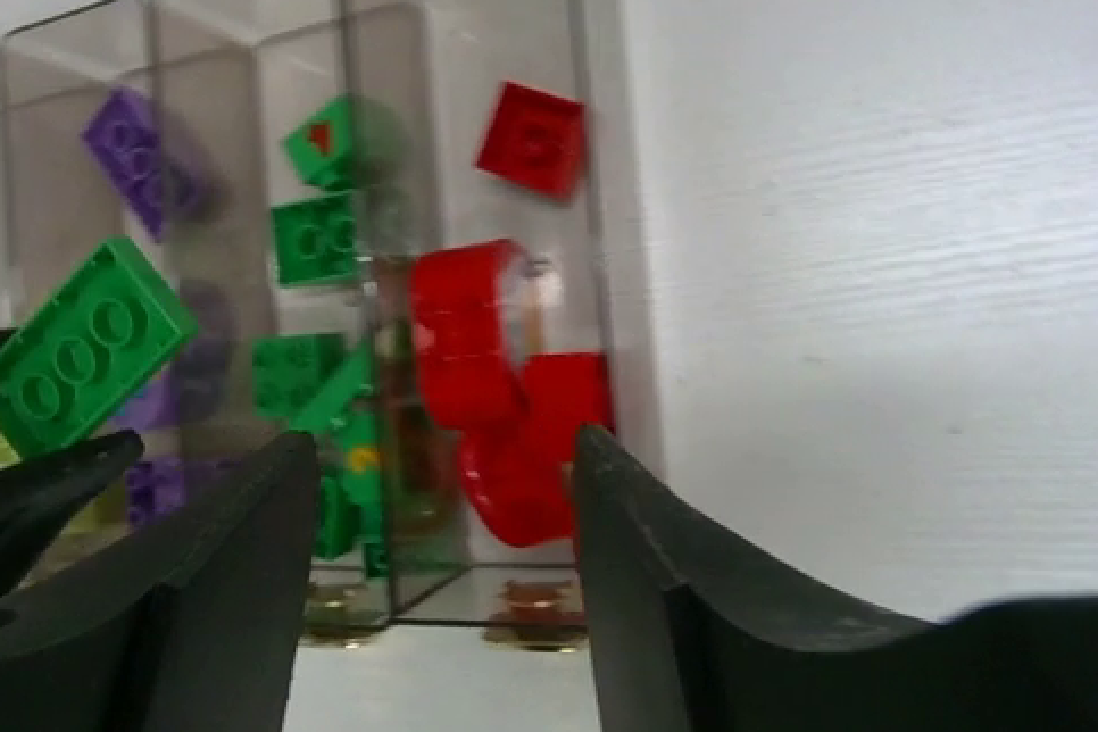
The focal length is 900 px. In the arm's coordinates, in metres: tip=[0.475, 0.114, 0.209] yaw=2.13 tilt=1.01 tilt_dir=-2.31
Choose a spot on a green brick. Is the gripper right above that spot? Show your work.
Green brick: at (337, 530)
Where the gripper would land: (667, 421)
Error right in the image ≈ -0.121 m
Error up in the image ≈ -0.041 m
Image right, in the arm's axes = (cos(yaw), sin(yaw)) = (cos(2.13), sin(2.13)) = (-0.531, 0.848)
Image up, in the arm's axes = (-sin(yaw), cos(yaw)) = (-0.848, -0.531)
Move = error right · image right + error up · image up = -0.121 · (-0.531, 0.848) + (-0.041) · (-0.848, -0.531) = (0.099, -0.081) m
New position = tip + move = (0.475, 0.114) + (0.099, -0.081) = (0.574, 0.033) m
Distance to move = √(0.099² + (-0.081)²) = 0.128 m
Lined up (within 0.02 m)? 0.128 ≥ 0.02, so no
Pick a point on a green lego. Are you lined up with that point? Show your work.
Green lego: at (114, 323)
Where the gripper would land: (667, 421)
Error right in the image ≈ -0.112 m
Error up in the image ≈ 0.028 m
Image right, in the arm's axes = (cos(yaw), sin(yaw)) = (cos(2.13), sin(2.13)) = (-0.531, 0.848)
Image up, in the arm's axes = (-sin(yaw), cos(yaw)) = (-0.848, -0.531)
Move = error right · image right + error up · image up = -0.112 · (-0.531, 0.848) + 0.028 · (-0.848, -0.531) = (0.036, -0.110) m
New position = tip + move = (0.475, 0.114) + (0.036, -0.110) = (0.511, 0.004) m
Distance to move = √(0.036² + (-0.110)²) = 0.116 m
Lined up (within 0.02 m)? 0.116 ≥ 0.02, so no
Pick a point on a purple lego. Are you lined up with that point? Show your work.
Purple lego: at (123, 142)
Where the gripper would land: (667, 421)
Error right in the image ≈ -0.218 m
Error up in the image ≈ 0.119 m
Image right, in the arm's axes = (cos(yaw), sin(yaw)) = (cos(2.13), sin(2.13)) = (-0.531, 0.848)
Image up, in the arm's axes = (-sin(yaw), cos(yaw)) = (-0.848, -0.531)
Move = error right · image right + error up · image up = -0.218 · (-0.531, 0.848) + 0.119 · (-0.848, -0.531) = (0.015, -0.248) m
New position = tip + move = (0.475, 0.114) + (0.015, -0.248) = (0.490, -0.134) m
Distance to move = √(0.015² + (-0.248)²) = 0.248 m
Lined up (within 0.02 m)? 0.248 ≥ 0.02, so no
